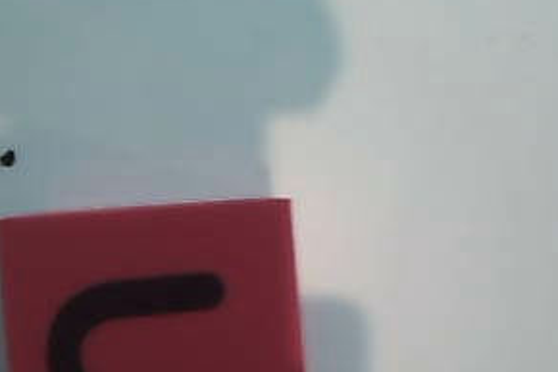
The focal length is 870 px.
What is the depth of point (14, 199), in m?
0.20
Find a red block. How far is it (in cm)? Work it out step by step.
Pixel: (151, 317)
Edge pixels: (10, 365), (300, 341)
Size in pixels = sqrt((300 - 10)^2 + (365 - 341)^2) = 291 px
Actual size ≈ 4.9 cm
Depth = focal length * actual size / size in pixels = 870 * 4.9 / 291 = 14.6 cm
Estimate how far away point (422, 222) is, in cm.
19.7
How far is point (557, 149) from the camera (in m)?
0.20
